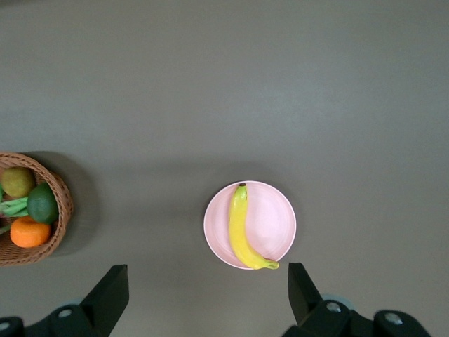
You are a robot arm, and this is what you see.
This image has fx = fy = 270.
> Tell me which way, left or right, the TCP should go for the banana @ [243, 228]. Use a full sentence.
Measured against the claw, the banana @ [243, 228] lies right.
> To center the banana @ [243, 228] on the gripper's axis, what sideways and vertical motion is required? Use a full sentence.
The sideways and vertical offset from the gripper's axis to the banana @ [243, 228] is 0.050 metres right and 0.111 metres down.
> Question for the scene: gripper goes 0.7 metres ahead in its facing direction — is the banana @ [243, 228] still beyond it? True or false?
false
